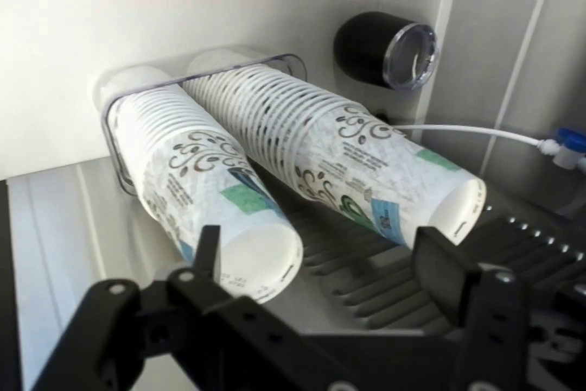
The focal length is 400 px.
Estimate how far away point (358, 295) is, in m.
0.29
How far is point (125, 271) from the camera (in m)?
0.32
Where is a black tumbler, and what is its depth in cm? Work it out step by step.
Location: (383, 51)
Edges: (334, 38), (434, 63)
Size in pixels = √((434 - 334)² + (63 - 38)²) = 103 px
Real size ≈ 13.0 cm
Distance = focal length · real size / size in pixels = 400 · 13.0 / 103 = 50.5 cm
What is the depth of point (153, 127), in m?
0.30
